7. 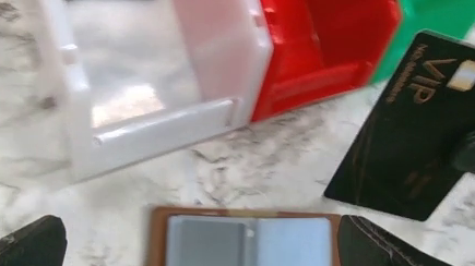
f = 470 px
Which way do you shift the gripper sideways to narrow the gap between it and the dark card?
right

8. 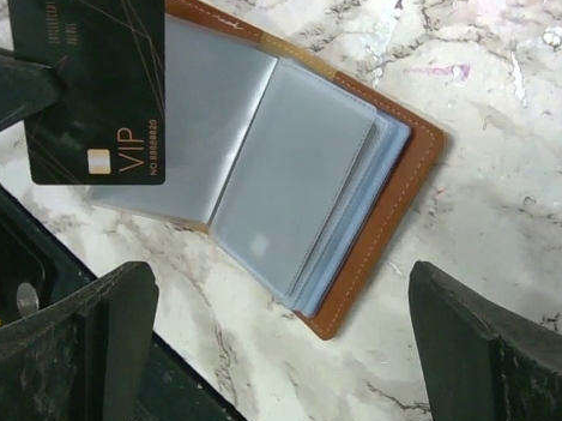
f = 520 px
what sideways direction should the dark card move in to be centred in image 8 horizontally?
right

